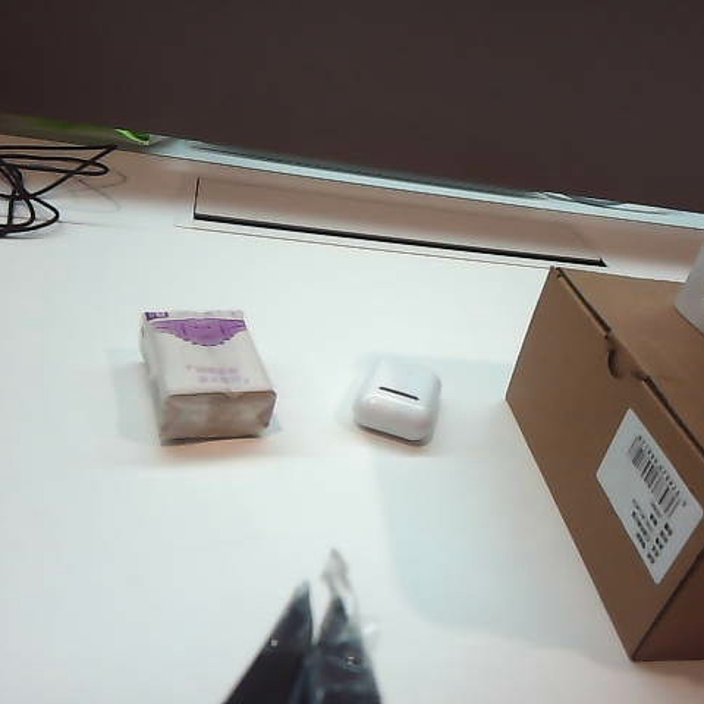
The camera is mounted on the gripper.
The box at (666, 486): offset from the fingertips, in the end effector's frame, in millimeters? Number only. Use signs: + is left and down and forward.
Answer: [-114, 87, 133]
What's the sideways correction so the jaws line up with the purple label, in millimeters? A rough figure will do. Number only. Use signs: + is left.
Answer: 88
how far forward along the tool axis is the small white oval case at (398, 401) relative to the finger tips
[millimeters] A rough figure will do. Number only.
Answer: 222
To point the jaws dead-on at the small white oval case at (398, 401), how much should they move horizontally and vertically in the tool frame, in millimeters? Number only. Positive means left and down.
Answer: [-14, 107]
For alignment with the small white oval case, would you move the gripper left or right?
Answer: right
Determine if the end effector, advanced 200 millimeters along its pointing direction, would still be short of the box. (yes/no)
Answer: no
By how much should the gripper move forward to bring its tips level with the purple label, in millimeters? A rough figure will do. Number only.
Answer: 241
